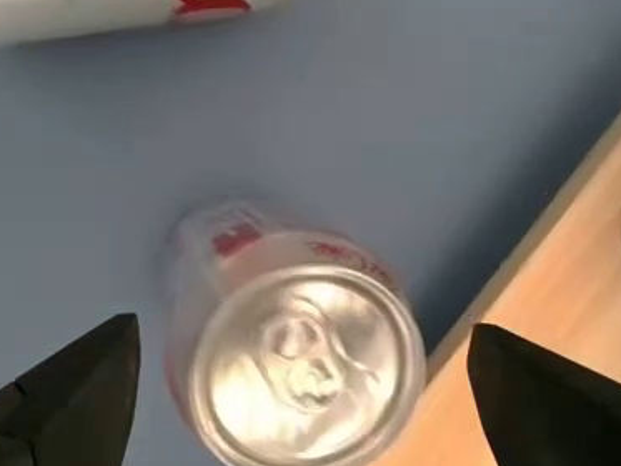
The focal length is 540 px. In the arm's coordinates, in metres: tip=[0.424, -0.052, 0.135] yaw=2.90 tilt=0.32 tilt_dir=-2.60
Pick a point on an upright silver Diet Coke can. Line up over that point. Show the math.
Upright silver Diet Coke can: at (295, 370)
Where the gripper would land: (287, 327)
Error right in the image ≈ 0.003 m
Error up in the image ≈ -0.011 m
Image right, in the arm's axes = (cos(yaw), sin(yaw)) = (cos(2.90), sin(2.90)) = (-0.971, 0.239)
Image up, in the arm's axes = (-sin(yaw), cos(yaw)) = (-0.239, -0.971)
Move = error right × image right + error up × image up = 0.003 × (-0.971, 0.239) + (-0.011) × (-0.239, -0.971) = (0.000, 0.011) m
New position = tip + move = (0.424, -0.052) + (0.000, 0.011) = (0.424, -0.041) m
Length of the move = √(0.000² + 0.011²) = 0.011 m
Lined up before the move (within 0.02 m)? 0.011 < 0.02, so yes
